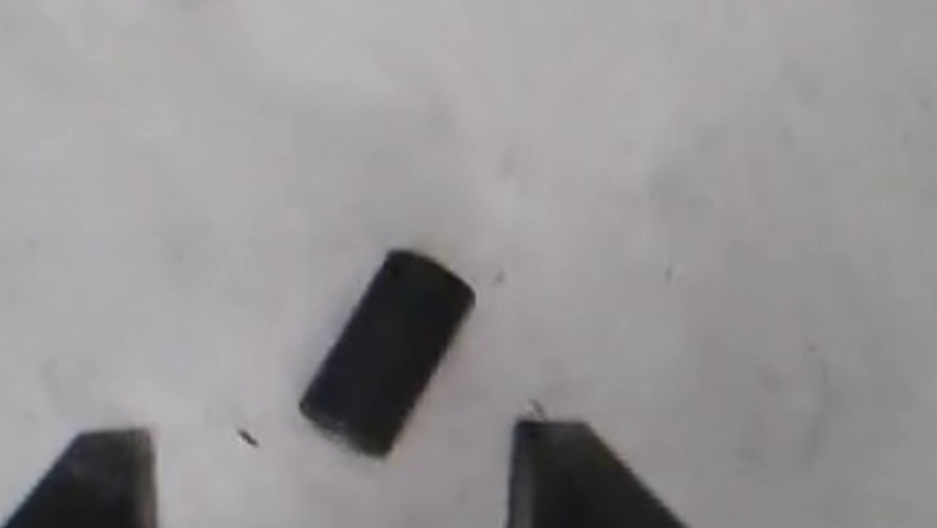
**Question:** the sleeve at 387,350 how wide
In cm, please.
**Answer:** 1.6 centimeters

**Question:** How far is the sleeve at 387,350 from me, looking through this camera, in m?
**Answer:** 0.233 meters

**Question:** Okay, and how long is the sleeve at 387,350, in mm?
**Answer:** 33 millimeters

